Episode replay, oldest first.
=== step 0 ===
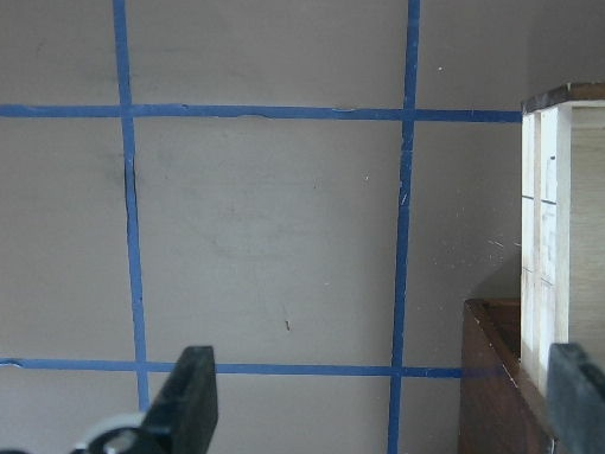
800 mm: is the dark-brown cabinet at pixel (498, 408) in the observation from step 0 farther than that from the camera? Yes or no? No
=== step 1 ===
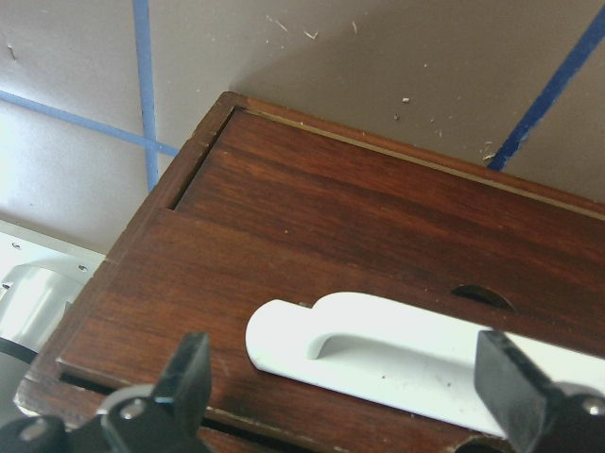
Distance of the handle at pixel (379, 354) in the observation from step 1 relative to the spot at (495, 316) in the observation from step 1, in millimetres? Straight line: 66 mm.
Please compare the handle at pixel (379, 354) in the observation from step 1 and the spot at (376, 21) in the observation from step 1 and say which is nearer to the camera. The handle at pixel (379, 354) in the observation from step 1 is nearer the lens.
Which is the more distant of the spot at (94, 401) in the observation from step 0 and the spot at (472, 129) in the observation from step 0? The spot at (94, 401) in the observation from step 0, it's more distant.
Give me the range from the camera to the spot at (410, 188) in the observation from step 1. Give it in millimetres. It's roughly 262 mm from the lens.
